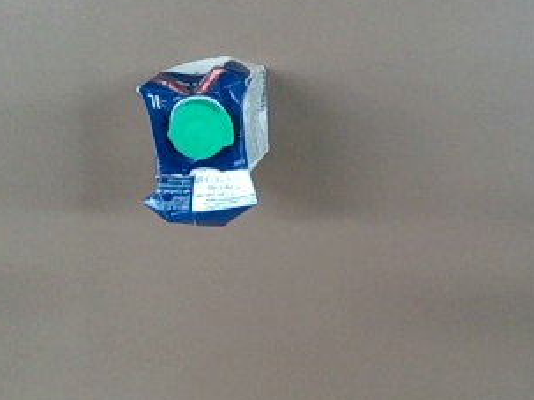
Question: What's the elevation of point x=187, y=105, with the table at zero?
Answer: Approximately 7.7 in.

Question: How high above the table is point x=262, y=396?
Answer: Approximately 0.0 in.

